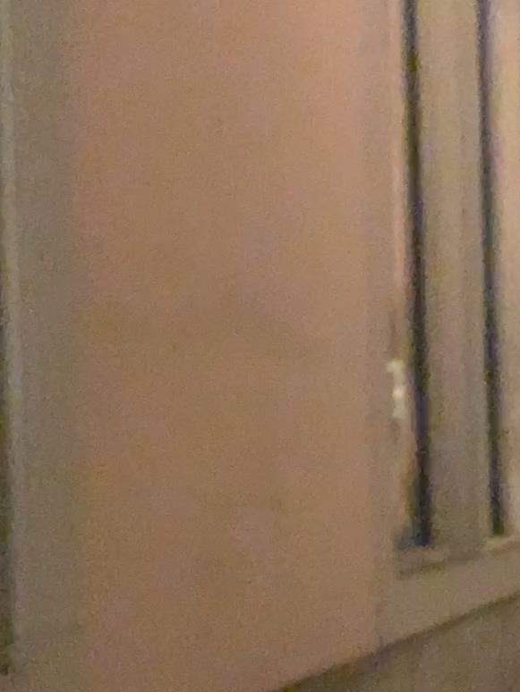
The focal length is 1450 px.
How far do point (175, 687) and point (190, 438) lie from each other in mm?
360

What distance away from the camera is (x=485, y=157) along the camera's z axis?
438 cm

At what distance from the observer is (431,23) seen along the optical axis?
13.0 ft

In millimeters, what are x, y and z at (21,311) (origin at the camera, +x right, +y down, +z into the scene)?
(-267, -38, 1629)

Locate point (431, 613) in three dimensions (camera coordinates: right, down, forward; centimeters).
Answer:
(40, 63, 337)

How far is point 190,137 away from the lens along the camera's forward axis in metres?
2.19

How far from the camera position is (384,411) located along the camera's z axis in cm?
318

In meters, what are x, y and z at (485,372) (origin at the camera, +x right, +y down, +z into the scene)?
(0.66, 0.08, 4.26)

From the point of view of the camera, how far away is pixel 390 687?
295 centimetres

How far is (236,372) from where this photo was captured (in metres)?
2.31

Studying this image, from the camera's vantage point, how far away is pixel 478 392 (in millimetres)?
4158

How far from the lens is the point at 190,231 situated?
2.16 m

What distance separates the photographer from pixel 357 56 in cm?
313
